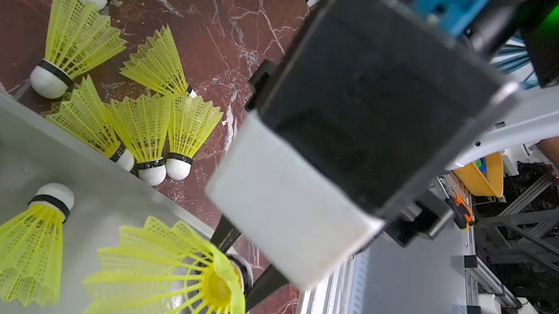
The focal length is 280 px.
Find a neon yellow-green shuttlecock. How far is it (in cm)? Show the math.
Pixel: (153, 66)
Edges: (126, 76), (179, 58)
Span in pixels = sqrt((179 - 126)**2 + (76 - 58)**2) = 56 px
True span ~ 5.5 cm
Depth = focal length * true span / span in pixels = 280 * 5.5 / 56 = 27.5 cm
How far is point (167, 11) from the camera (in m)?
0.348
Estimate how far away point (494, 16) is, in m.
0.123
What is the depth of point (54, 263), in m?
0.193
